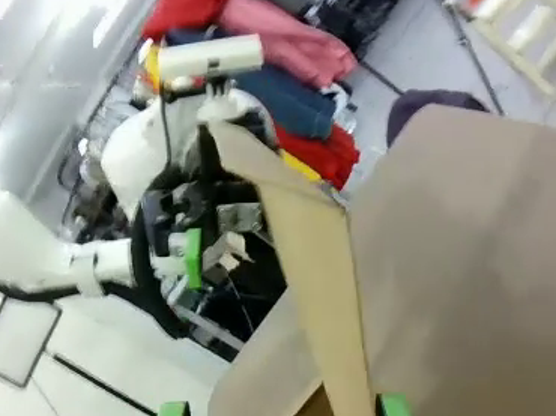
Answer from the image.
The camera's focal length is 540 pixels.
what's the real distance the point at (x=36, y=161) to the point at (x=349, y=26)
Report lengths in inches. 157.2 in
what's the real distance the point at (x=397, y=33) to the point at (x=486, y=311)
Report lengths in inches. 208.1 in
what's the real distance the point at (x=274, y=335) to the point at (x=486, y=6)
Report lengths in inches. 80.2 in
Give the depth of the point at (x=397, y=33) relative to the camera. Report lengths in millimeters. 5233 mm
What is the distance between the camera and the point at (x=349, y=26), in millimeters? 6469 mm
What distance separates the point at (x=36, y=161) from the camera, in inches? 213.9 in
